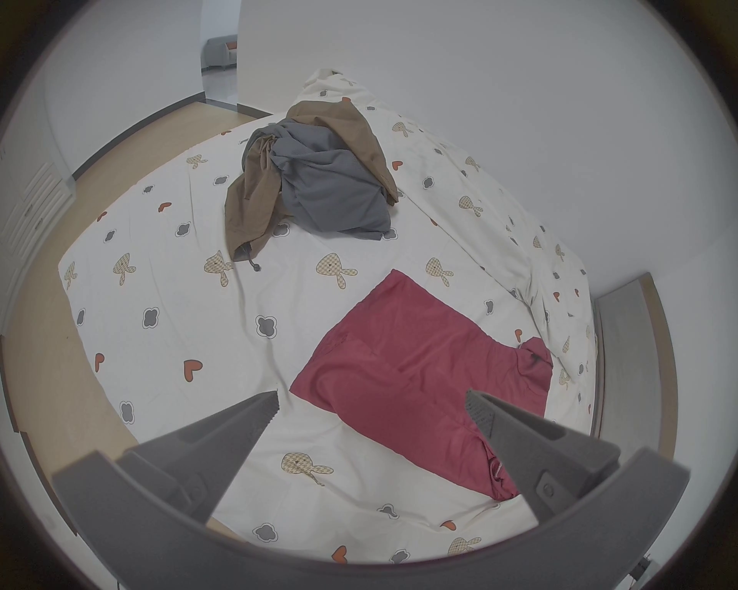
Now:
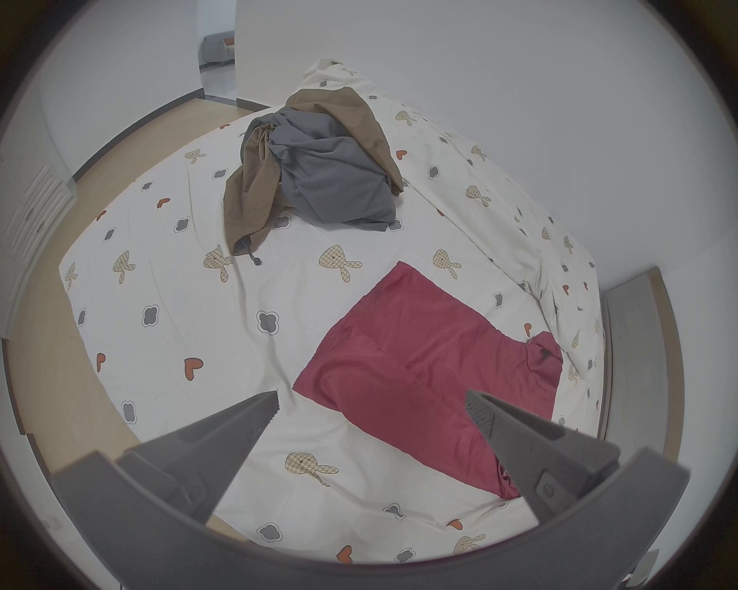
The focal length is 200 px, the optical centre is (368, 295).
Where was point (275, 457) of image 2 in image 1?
[271, 457]
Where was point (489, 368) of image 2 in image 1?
[480, 372]
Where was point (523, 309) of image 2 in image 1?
[514, 315]
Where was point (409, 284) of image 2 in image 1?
[403, 291]
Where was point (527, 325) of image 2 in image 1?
[518, 331]
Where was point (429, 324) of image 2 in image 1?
[422, 329]
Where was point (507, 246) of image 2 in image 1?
[498, 255]
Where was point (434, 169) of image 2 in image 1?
[428, 180]
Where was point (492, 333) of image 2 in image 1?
[482, 339]
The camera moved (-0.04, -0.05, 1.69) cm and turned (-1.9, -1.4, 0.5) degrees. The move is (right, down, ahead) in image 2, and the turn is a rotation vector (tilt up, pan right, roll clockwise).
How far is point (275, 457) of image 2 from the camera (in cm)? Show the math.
Same point in image 1: (271, 457)
Lens distortion: too large to triangulate
Depth by eye ≈ 23.8 cm
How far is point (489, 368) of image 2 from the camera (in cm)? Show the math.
Same point in image 1: (480, 372)
Lens distortion: too large to triangulate
Depth by eye ≈ 38.9 cm
